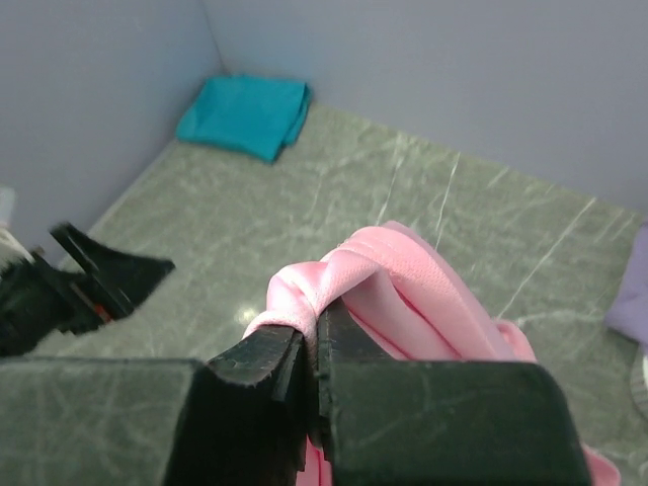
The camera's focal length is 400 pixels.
Need to know the nearer one: the spot at (x=574, y=444) or the spot at (x=220, y=175). The spot at (x=574, y=444).
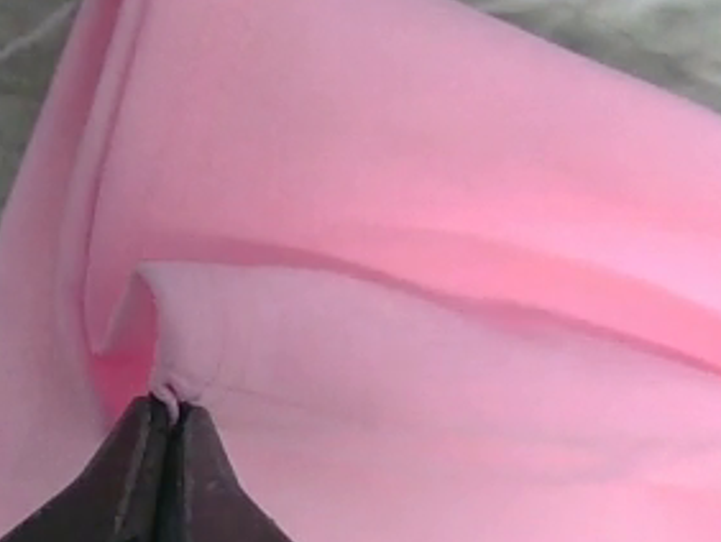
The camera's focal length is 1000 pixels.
Need to know the nearer one: the spot at (x=361, y=522) or the spot at (x=108, y=522). The spot at (x=108, y=522).
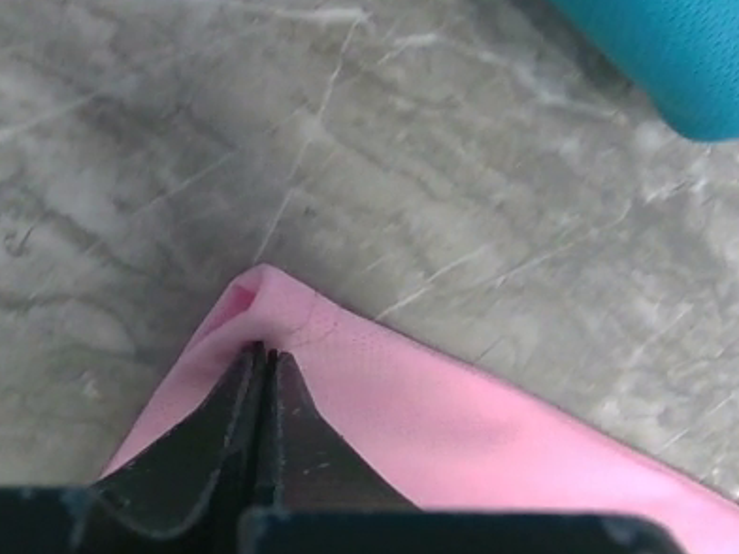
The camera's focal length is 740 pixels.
Need to know the nearer one: the spot at (x=97, y=98) or the spot at (x=459, y=149). The spot at (x=97, y=98).
